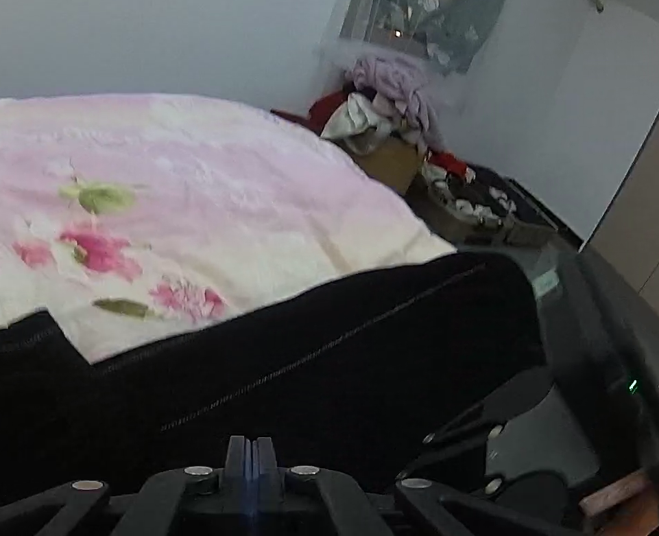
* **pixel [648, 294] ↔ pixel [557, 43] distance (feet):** 4.8
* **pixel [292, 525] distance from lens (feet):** 0.3
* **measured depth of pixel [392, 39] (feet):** 7.0
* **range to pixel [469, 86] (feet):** 8.2
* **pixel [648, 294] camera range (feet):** 7.7
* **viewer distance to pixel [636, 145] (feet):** 7.9
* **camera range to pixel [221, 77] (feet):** 6.1
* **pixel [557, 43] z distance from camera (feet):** 8.4
